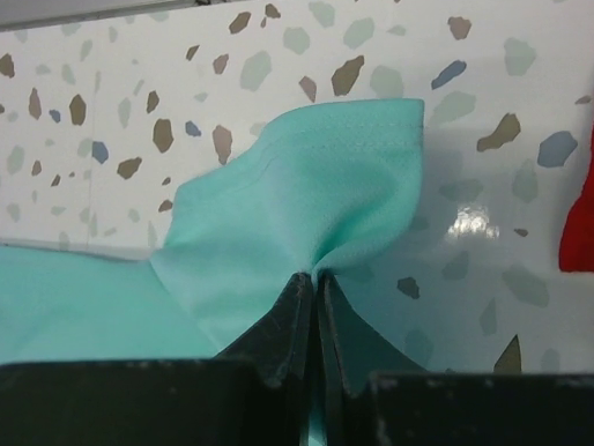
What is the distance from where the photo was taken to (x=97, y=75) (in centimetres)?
28.1

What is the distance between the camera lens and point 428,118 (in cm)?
19.6

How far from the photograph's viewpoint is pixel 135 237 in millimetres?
270

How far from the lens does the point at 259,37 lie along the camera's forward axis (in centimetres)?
23.2

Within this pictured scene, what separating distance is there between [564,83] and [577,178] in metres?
0.038

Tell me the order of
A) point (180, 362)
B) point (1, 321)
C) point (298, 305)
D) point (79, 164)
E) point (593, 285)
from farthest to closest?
point (1, 321) > point (79, 164) > point (593, 285) > point (298, 305) > point (180, 362)

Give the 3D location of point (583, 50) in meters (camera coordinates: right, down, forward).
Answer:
(0.111, -0.067, 0.170)

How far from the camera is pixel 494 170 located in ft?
0.605

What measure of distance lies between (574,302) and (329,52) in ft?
0.499

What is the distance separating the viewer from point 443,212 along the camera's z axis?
0.636 feet

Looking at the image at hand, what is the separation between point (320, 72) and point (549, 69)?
99 millimetres

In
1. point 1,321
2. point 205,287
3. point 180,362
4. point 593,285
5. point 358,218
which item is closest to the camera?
point 180,362

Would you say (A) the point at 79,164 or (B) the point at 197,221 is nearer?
(B) the point at 197,221

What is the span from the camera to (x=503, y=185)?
18.3cm

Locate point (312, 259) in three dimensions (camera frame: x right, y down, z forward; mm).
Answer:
(5, 12, 146)

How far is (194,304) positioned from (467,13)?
7.48 inches

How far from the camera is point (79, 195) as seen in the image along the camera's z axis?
0.289 meters

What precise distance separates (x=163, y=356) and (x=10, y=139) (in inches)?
7.38

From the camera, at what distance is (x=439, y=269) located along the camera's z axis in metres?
0.195

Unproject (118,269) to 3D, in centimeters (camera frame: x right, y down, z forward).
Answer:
(-10.6, 2.8, 27.4)

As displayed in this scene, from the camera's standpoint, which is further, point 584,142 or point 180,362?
point 584,142

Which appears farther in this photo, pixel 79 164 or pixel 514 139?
pixel 79 164

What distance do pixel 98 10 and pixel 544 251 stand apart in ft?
0.925
